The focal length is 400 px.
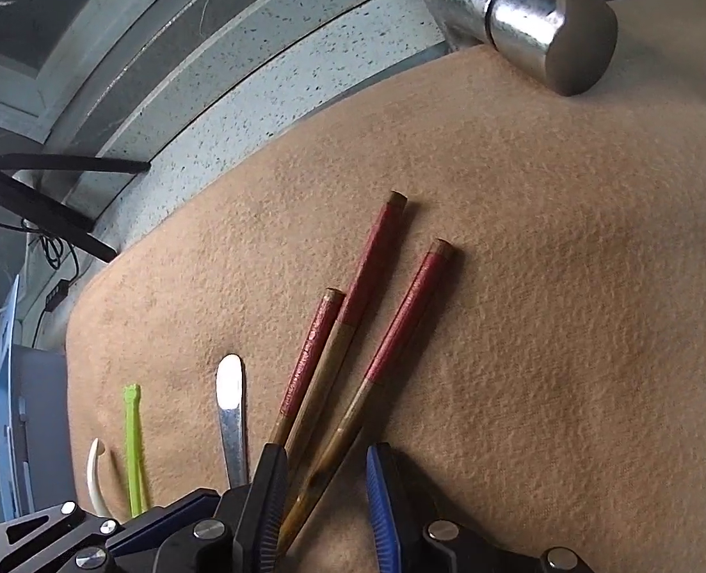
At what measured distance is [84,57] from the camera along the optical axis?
31.3 centimetres

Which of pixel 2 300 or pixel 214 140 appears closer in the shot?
pixel 214 140

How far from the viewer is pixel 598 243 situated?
10.0 centimetres

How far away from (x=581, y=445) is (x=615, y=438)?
10mm

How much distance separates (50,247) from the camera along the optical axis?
1.088 feet

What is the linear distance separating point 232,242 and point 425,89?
0.110m

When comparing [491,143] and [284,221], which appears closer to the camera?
[491,143]

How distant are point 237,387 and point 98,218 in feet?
1.188

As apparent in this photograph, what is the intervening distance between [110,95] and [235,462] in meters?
0.324

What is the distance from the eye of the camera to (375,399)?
0.121 meters

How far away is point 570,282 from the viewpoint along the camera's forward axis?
0.102 meters

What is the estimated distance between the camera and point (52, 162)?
27.3 centimetres

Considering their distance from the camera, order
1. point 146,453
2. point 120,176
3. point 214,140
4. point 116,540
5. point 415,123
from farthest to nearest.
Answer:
point 120,176
point 214,140
point 146,453
point 415,123
point 116,540

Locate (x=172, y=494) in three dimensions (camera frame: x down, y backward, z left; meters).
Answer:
(0.103, -0.165, 0.092)

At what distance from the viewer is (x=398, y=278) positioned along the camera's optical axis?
129 millimetres

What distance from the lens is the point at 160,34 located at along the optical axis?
24.2cm

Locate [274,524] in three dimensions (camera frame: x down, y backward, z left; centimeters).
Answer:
(5.8, -8.3, 1.9)

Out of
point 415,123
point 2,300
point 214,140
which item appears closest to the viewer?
point 415,123

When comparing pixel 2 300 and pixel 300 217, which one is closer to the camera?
pixel 300 217

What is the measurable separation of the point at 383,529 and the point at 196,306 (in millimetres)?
145

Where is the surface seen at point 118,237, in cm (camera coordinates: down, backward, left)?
(-5.7, -34.5, 23.0)

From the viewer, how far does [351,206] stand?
0.491 feet

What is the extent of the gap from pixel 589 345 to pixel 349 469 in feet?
0.279
